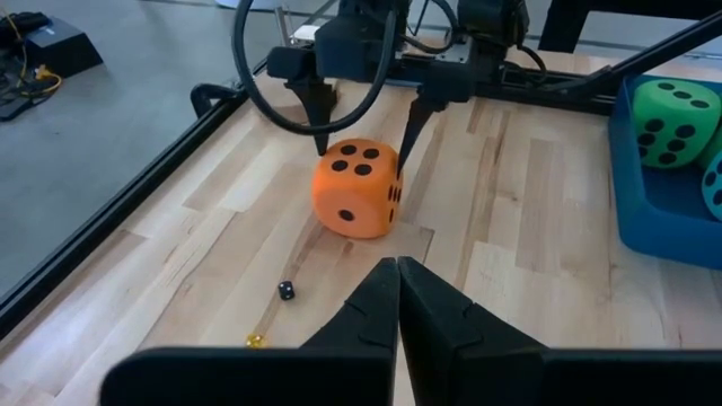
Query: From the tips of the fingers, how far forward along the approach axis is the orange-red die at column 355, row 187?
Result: 23.8 centimeters
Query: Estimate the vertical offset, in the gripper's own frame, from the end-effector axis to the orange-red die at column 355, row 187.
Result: down 4.7 centimeters
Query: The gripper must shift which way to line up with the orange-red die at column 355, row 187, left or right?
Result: left
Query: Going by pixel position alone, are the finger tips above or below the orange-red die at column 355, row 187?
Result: below
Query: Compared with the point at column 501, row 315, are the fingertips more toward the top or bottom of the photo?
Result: top
